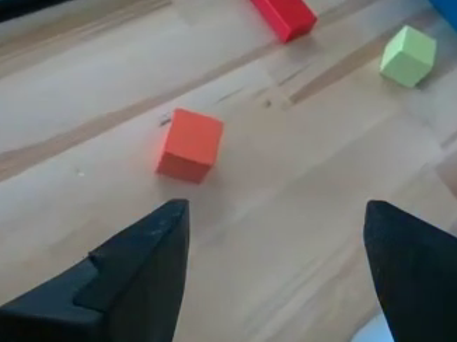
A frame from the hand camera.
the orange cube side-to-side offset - 0.04 m to the left.
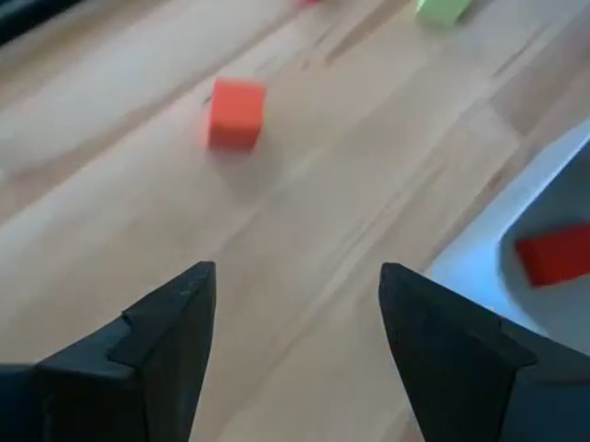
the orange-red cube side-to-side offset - 0.03 m to the left.
